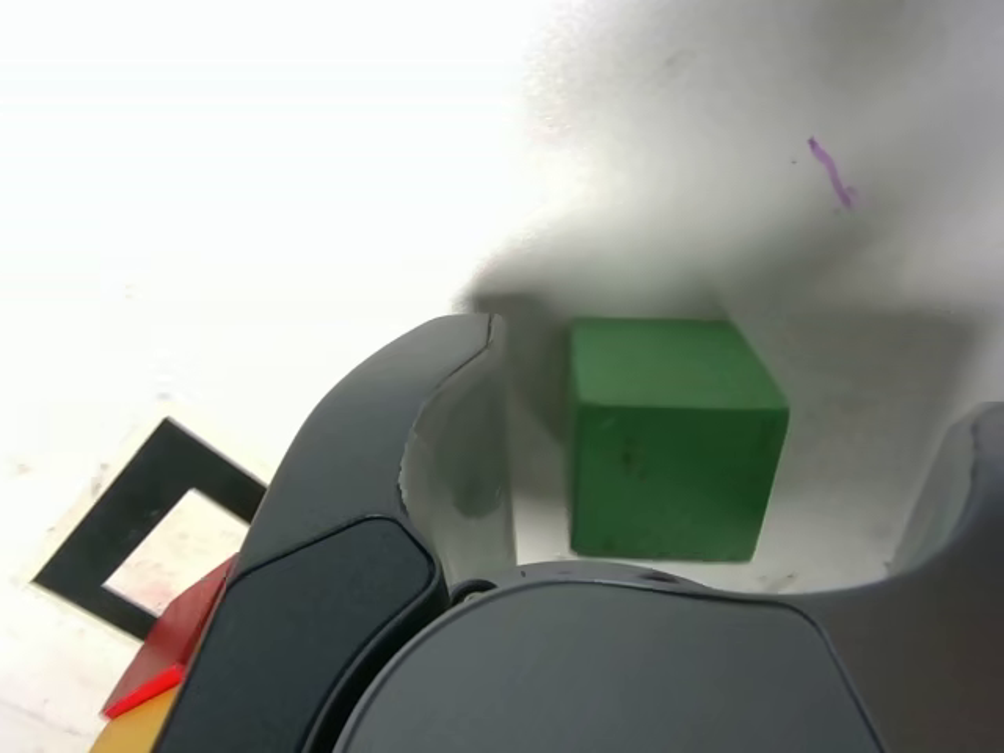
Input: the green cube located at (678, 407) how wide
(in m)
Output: 0.040 m.
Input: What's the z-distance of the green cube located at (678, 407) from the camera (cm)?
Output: 11.4 cm.
